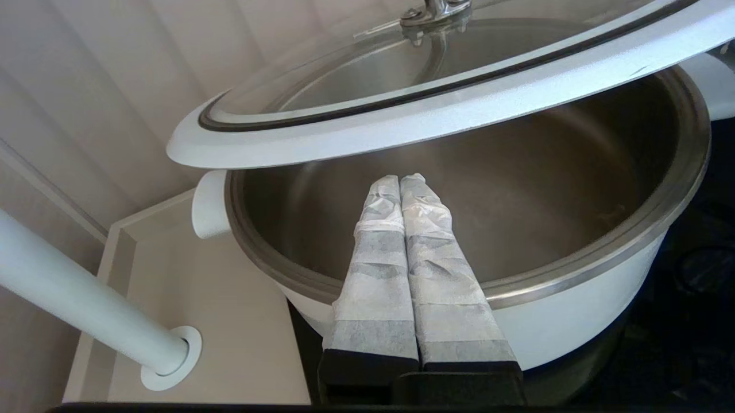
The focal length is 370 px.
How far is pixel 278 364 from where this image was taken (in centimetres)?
29.4

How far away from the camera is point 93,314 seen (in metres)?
0.257

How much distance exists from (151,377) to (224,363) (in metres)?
0.066

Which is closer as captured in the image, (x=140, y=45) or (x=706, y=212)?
(x=706, y=212)

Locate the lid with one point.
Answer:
(448, 109)

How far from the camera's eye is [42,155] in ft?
1.396

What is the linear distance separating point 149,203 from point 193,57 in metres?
0.207

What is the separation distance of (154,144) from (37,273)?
0.267m

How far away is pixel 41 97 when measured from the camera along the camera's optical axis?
392mm

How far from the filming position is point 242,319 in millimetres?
332

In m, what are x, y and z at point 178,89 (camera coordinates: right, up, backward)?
(-0.218, 0.141, -0.428)

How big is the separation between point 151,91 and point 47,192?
18.0cm

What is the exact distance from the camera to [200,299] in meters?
0.362

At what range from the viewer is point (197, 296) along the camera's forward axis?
36.5 centimetres

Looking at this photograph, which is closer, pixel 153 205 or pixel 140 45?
pixel 140 45

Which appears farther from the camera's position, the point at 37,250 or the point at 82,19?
the point at 82,19

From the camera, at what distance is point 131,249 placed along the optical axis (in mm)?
452

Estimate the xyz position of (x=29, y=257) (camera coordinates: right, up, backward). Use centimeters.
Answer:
(-20.4, -2.8, -22.2)
